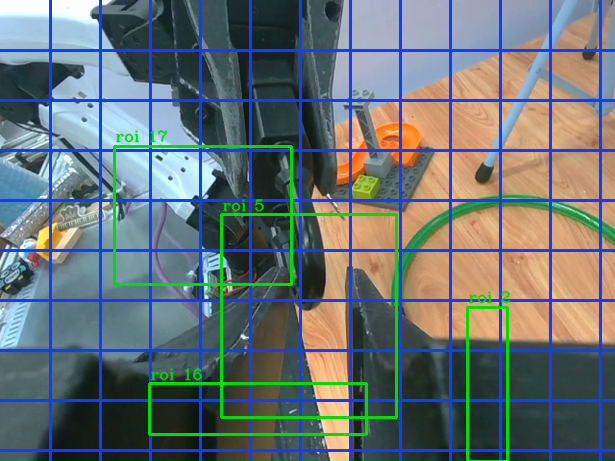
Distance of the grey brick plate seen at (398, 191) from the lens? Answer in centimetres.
59.8 centimeters
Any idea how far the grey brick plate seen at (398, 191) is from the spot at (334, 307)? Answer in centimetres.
19.8 centimeters
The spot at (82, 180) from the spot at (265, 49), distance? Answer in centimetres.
88.3 centimeters
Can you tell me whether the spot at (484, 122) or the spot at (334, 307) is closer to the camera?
the spot at (334, 307)
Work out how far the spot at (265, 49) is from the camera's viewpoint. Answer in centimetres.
17.7 centimeters
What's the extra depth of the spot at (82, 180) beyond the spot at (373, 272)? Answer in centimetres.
38.7 centimeters
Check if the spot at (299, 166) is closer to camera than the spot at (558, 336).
yes
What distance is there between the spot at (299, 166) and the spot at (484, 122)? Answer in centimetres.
58.8 centimeters
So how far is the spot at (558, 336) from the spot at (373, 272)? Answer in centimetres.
22.0 centimeters
